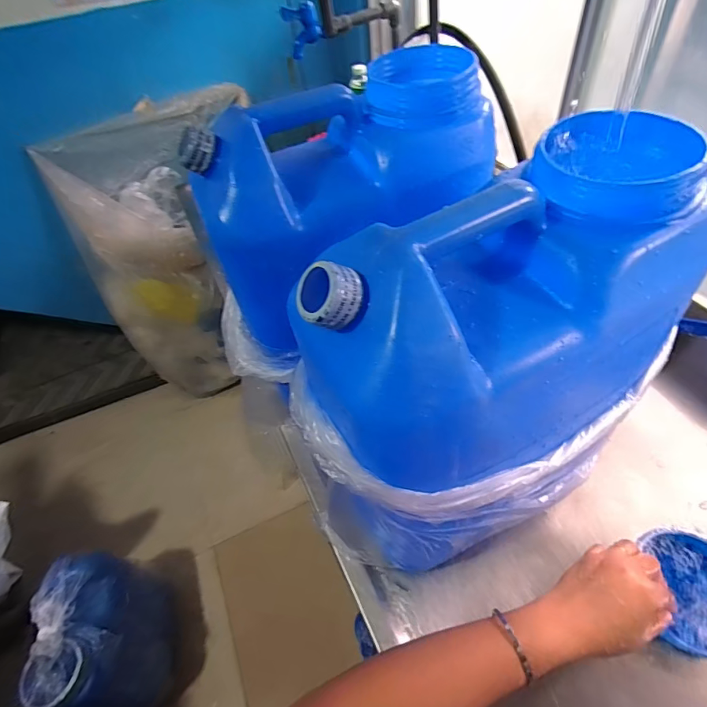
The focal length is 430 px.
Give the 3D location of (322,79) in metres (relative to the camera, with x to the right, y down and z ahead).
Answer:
(-0.091, -0.816, 1.286)

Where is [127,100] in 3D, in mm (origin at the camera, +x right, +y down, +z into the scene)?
(-643, -721, 1247)

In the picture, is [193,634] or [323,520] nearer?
[323,520]

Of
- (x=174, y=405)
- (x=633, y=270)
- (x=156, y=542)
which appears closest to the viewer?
(x=633, y=270)

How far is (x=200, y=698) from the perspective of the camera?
1.218 meters

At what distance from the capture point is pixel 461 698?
0.333 metres

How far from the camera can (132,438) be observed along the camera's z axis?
69.77 inches

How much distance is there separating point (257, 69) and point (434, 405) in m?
1.351

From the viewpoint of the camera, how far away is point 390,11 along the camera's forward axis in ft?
2.734

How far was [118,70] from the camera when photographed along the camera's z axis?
1.190 metres

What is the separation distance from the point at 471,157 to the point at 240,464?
146.5 cm

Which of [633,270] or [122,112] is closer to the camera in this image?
[633,270]

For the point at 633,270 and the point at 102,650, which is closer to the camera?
the point at 633,270

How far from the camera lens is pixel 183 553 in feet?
4.605

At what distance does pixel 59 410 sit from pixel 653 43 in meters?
2.191

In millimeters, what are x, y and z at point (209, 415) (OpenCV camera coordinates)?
(-581, 252, 1766)

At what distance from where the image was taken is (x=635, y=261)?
284 millimetres

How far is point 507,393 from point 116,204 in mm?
1400

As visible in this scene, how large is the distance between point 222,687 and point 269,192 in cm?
141.3

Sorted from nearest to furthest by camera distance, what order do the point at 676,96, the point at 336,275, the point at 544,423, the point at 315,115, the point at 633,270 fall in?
the point at 336,275 → the point at 633,270 → the point at 544,423 → the point at 315,115 → the point at 676,96

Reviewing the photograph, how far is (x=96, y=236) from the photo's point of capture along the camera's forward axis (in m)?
1.288

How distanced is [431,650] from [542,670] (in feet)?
0.298

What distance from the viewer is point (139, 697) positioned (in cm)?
110.9
